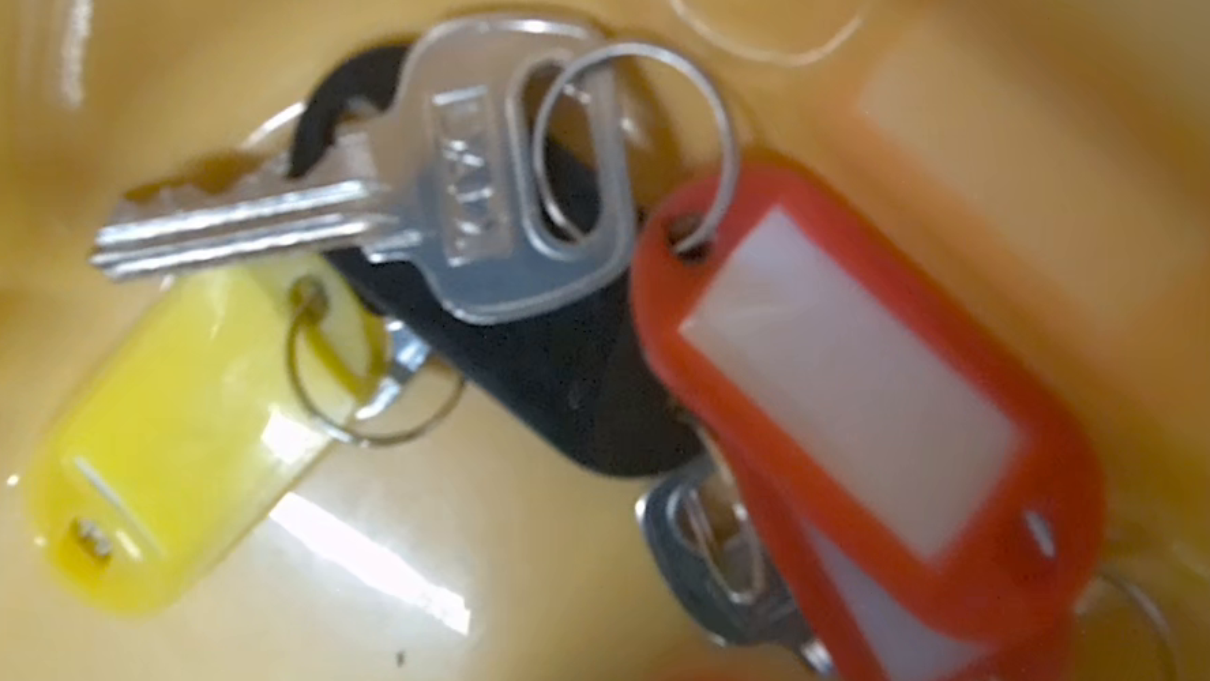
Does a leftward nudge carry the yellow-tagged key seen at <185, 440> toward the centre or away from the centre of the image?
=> away from the centre
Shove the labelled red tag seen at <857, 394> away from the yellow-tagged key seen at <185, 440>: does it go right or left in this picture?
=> right
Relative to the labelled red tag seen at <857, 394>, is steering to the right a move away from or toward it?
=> toward
